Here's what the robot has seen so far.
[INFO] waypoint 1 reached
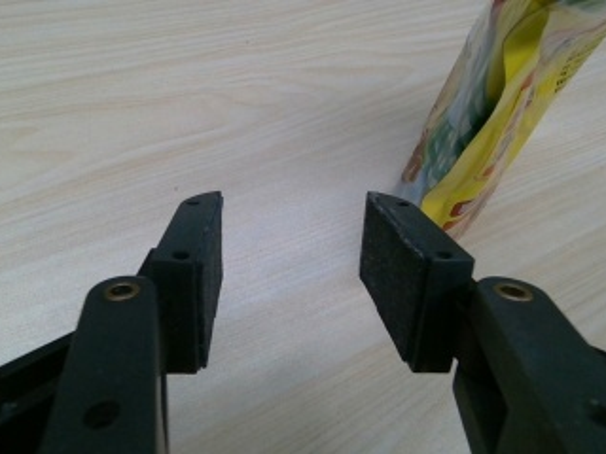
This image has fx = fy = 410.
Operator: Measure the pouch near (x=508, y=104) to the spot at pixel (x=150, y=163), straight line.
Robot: 142 mm
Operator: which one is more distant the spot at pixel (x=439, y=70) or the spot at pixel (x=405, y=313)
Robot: the spot at pixel (x=439, y=70)
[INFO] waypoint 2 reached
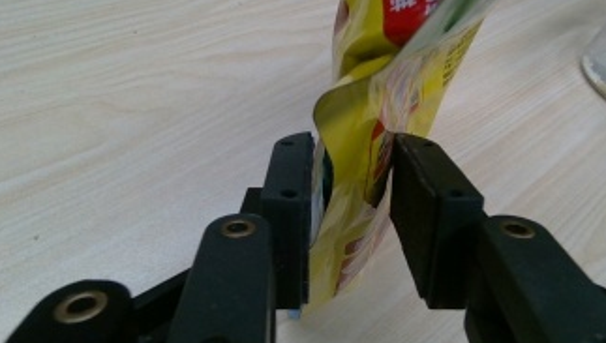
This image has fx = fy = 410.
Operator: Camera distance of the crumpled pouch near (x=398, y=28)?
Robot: 71 mm
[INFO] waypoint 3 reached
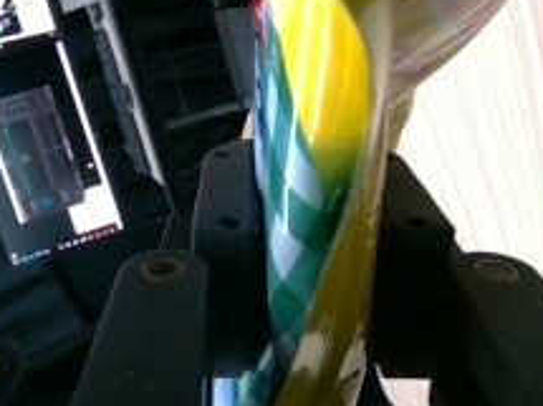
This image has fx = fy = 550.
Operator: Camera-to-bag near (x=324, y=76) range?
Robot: 64 mm
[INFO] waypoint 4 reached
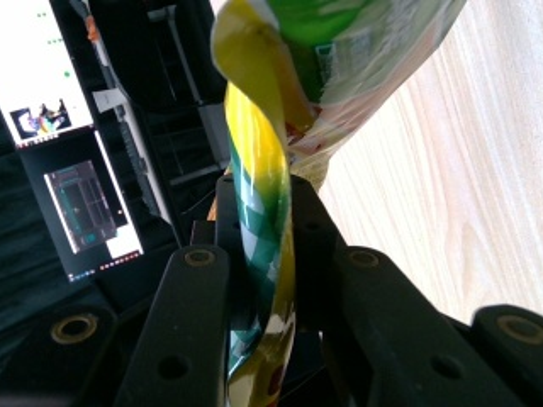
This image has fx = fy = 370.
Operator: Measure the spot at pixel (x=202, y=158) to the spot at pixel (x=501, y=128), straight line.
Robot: 1828 mm
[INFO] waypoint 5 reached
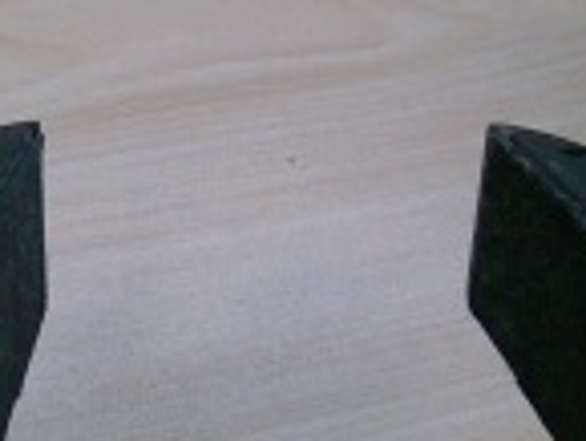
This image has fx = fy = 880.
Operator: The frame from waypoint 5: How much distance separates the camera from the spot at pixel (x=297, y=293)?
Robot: 167 mm
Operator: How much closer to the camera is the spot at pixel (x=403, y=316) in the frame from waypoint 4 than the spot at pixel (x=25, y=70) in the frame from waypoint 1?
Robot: 137 mm
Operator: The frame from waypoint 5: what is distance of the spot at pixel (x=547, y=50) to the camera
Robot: 227 mm
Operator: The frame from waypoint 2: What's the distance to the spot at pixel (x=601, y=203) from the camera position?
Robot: 194 mm
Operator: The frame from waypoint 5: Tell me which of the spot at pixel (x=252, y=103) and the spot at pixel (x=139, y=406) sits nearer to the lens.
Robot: the spot at pixel (x=139, y=406)
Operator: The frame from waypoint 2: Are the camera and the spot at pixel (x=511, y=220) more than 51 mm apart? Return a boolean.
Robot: true
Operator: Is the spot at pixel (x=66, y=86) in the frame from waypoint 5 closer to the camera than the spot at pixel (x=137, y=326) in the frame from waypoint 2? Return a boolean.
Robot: false
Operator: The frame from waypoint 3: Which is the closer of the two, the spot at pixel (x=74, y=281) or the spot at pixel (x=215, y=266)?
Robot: the spot at pixel (x=215, y=266)
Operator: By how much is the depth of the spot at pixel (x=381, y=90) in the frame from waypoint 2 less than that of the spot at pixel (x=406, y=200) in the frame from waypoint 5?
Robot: 110 mm
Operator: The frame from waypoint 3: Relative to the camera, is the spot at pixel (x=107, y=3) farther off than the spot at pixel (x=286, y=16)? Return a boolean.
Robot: true
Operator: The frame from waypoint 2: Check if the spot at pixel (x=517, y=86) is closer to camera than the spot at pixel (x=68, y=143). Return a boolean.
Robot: false
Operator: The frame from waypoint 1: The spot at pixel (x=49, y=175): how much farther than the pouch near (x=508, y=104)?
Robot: 68 mm
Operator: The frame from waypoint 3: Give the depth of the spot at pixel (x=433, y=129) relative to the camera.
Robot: 385 mm
